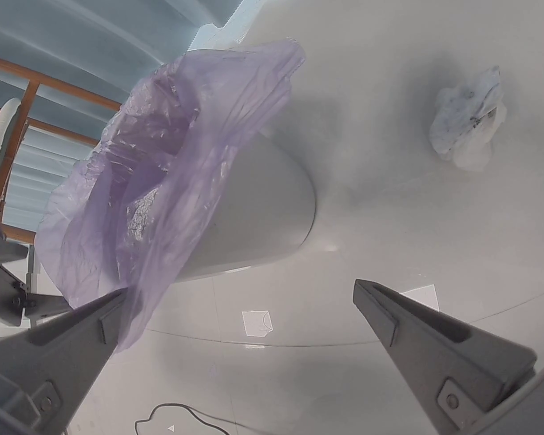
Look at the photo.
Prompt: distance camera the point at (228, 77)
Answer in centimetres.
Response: Relative to the camera, the point at (228, 77) sits at a depth of 13.1cm.

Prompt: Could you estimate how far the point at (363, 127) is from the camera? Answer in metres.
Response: Measured from the camera, the point at (363, 127) is 0.316m away.

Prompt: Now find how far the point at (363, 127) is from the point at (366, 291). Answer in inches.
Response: Between the point at (366, 291) and the point at (363, 127), the distance is 11.5in.

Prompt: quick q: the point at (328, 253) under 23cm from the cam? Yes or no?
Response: No

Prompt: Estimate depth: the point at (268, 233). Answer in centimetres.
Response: Looking through the camera, the point at (268, 233) is about 25.0cm away.

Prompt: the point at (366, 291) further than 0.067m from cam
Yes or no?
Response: Yes

